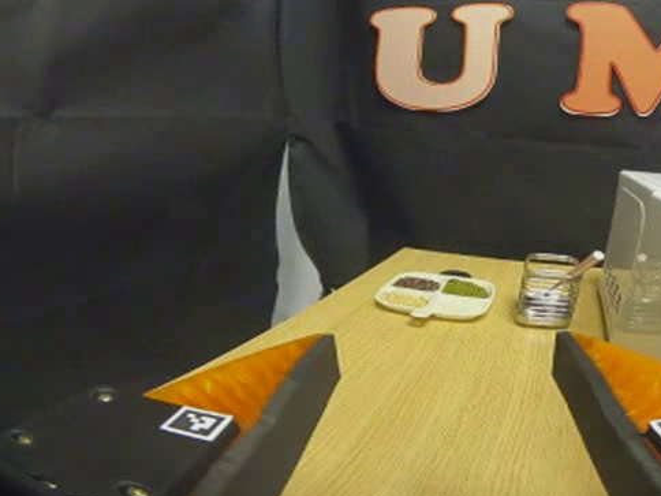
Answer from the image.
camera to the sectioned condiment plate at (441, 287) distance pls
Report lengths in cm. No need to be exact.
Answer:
roughly 65 centimetres
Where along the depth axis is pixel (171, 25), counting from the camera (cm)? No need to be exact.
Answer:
roughly 74 centimetres
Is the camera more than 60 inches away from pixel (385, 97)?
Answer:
no
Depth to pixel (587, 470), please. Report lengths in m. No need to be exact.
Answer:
roughly 0.27 metres
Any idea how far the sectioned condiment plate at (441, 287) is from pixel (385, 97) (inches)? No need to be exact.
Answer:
roughly 21 inches
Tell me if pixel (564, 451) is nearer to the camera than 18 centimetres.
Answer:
no
